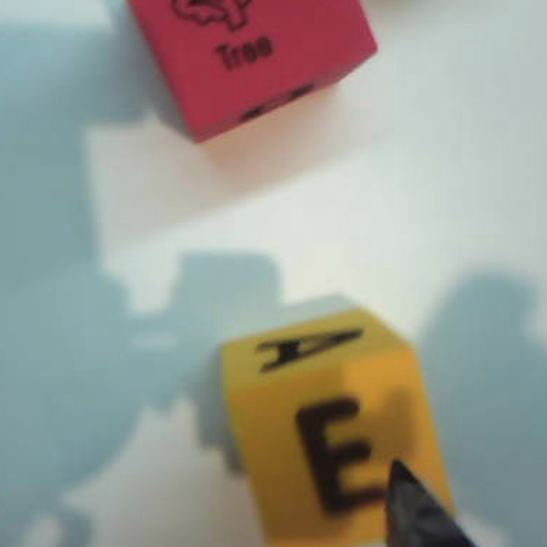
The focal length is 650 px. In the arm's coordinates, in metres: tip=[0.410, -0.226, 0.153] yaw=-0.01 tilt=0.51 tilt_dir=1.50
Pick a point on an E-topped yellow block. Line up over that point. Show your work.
E-topped yellow block: pixel (336, 444)
Spot straight below the gripper: (204, 340)
Gap right in the picture ≈ 0.036 m
Gap up in the picture ≈ -0.018 m
Picture right, in the arm's axes = (cos(yaw), sin(yaw)) = (cos(-0.01), sin(-0.01)) = (1.000, -0.010)
Picture up, in the arm's axes = (-sin(yaw), cos(yaw)) = (0.010, 1.000)
Move = gap right * picture right + gap up * picture up = 0.036 * (1.000, -0.010) + (-0.018) * (0.010, 1.000) = (0.036, -0.018) m
Target = tip + move = (0.410, -0.226) + (0.036, -0.018) = (0.446, -0.244) m
Distance to move = sqrt(0.036^2 + (-0.018)^2) = 0.040 m
Lined up already (within 0.02 m)? 0.040 >= 0.02, so no
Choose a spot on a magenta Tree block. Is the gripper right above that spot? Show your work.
Magenta Tree block: pixel (234, 3)
Spot straight below the gripper: (204, 340)
Gap right in the picture ≈ 0.007 m
Gap up in the picture ≈ 0.090 m
Picture right, in the arm's axes = (cos(yaw), sin(yaw)) = (cos(-0.01), sin(-0.01)) = (1.000, -0.010)
Picture up, in the arm's axes = (-sin(yaw), cos(yaw)) = (0.010, 1.000)
Move = gap right * picture right + gap up * picture up = 0.007 * (1.000, -0.010) + 0.090 * (0.010, 1.000) = (0.008, 0.090) m
Target = tip + move = (0.410, -0.226) + (0.008, 0.090) = (0.418, -0.136) m
Distance to move = sqrt(0.008^2 + 0.090^2) = 0.090 m
Lined up (within 0.02 m)? 0.090 >= 0.02, so no
